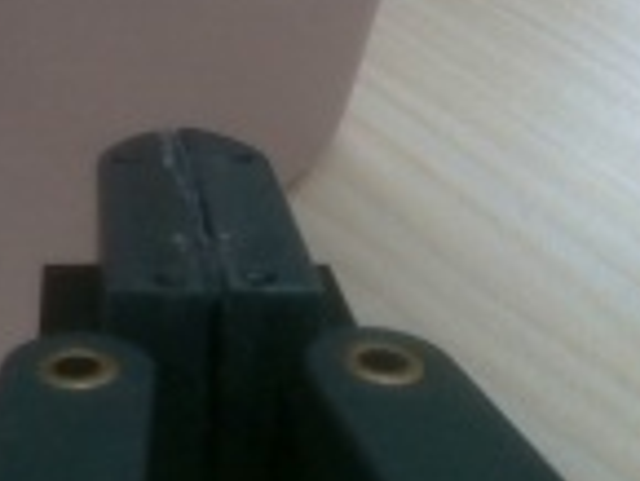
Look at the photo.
Give the depth of point (470, 240) relative to the camera. (Unit: millimeters) Number only. 233
Compare point (77, 19) with point (593, 143): which one is closer to the camera? point (77, 19)
Which one is deeper in the image, point (139, 434) or point (478, 11)? point (478, 11)
What's the depth of point (249, 372) in this frame in millimeters? Number only. 79
